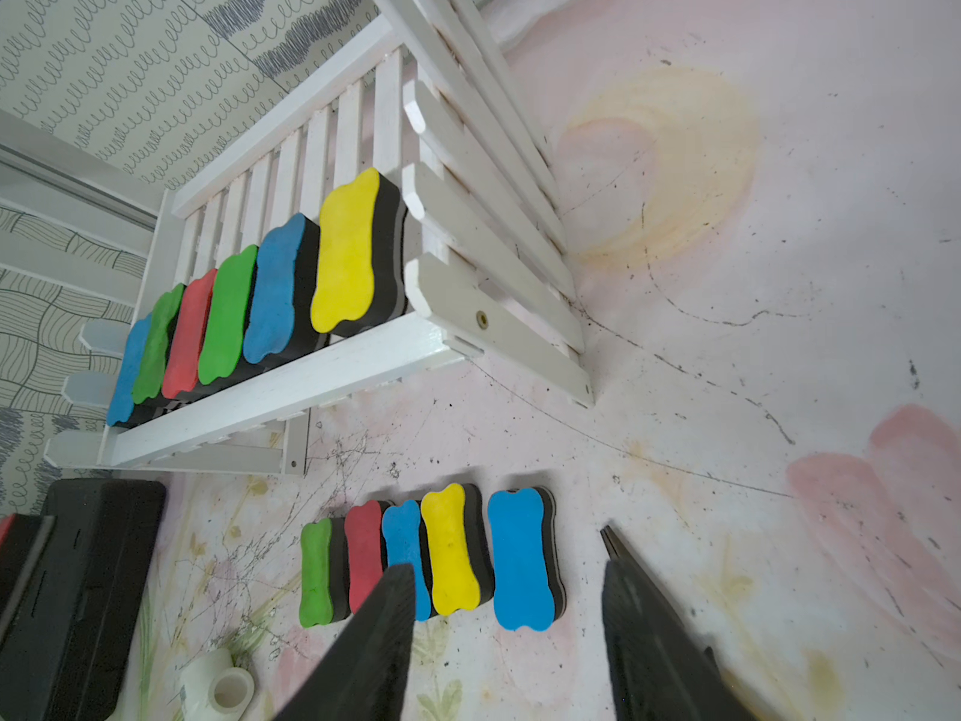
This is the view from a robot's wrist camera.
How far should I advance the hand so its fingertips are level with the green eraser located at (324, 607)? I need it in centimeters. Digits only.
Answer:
12.7
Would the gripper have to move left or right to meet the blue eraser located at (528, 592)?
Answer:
right
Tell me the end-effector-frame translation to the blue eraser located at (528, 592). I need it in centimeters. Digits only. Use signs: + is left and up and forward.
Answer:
(-1.2, -12.9, 8.7)
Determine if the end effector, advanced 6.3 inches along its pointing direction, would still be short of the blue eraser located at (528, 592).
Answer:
no
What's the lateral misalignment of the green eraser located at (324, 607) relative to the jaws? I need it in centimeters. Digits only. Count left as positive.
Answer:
13.7
